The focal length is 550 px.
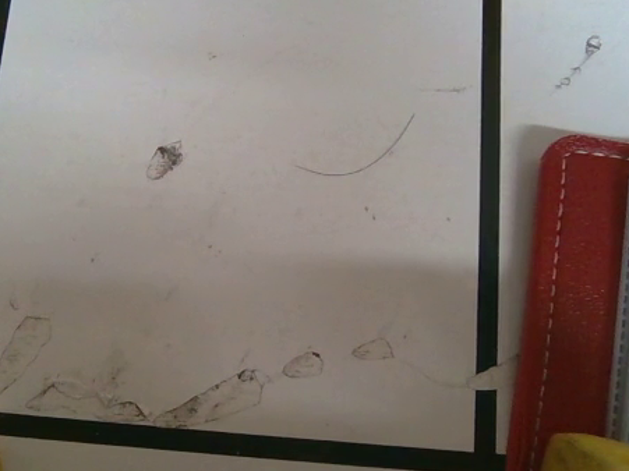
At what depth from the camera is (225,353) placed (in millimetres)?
98

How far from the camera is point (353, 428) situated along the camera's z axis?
0.10 meters

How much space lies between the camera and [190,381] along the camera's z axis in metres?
0.10

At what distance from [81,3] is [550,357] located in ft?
0.37

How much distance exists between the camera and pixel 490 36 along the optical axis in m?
0.12

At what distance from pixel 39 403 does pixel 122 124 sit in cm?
5.4

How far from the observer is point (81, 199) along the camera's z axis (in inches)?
3.99

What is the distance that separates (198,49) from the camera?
0.360 ft

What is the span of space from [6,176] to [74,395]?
44mm

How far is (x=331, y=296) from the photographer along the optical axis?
4.03 inches

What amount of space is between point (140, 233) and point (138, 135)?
1.9cm

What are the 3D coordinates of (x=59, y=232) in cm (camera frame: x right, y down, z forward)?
(-4.8, -0.1, 10.0)

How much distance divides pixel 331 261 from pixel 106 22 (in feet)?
0.22

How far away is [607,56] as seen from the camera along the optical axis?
118 mm

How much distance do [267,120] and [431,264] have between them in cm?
4.2

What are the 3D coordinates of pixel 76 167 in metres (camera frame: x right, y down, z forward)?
(-0.046, -0.013, 0.103)

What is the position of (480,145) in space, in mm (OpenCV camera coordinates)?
(32, -17, 111)

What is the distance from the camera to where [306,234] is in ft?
0.34
